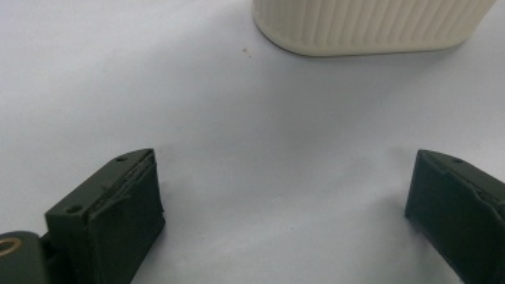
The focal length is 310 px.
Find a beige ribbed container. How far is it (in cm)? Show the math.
Location: (370, 23)
Endpoints: (258, 27), (475, 27)
Size in the image = 475 - 258 = 217 px
Actual size ≈ 9.0 cm
Distance from the camera = focal length · actual size / size in the image = 310 · 9.0 / 217 = 12.9 cm
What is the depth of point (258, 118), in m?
0.118
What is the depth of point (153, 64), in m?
0.129
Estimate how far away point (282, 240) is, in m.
0.100
